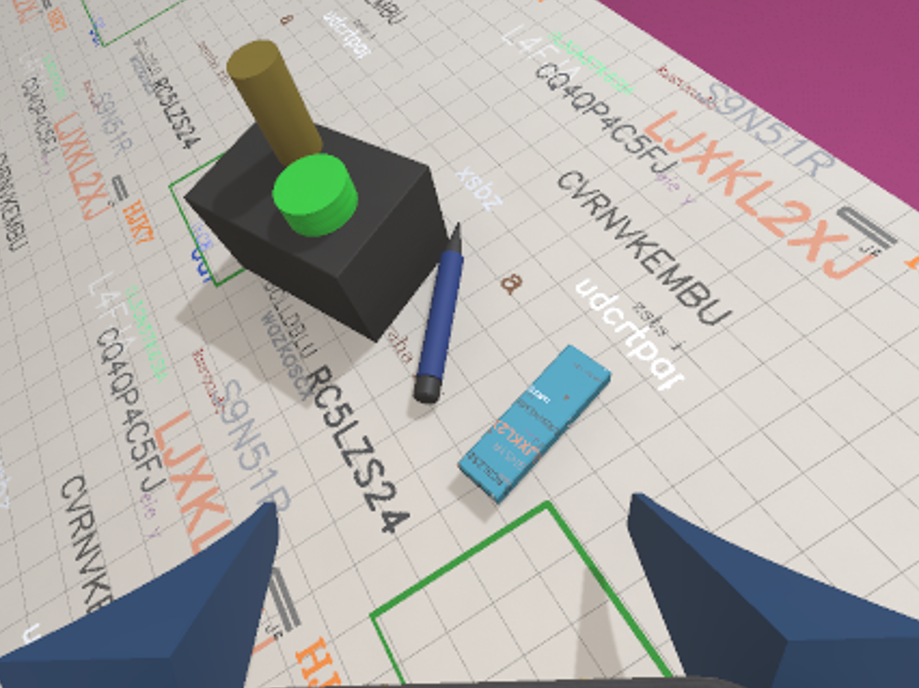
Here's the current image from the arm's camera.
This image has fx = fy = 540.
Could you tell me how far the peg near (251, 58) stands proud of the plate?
about 4.1 cm
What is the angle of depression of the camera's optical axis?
about 60°
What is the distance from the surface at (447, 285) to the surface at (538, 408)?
about 6.9 cm
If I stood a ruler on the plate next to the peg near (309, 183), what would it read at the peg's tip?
about 1.2 cm
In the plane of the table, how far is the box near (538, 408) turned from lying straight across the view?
about 47°
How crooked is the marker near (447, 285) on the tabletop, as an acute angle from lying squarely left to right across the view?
about 81°
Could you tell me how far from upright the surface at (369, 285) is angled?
about 0°
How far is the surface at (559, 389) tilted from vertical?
about 90°
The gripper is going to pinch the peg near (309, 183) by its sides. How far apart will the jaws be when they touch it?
about 3.0 cm
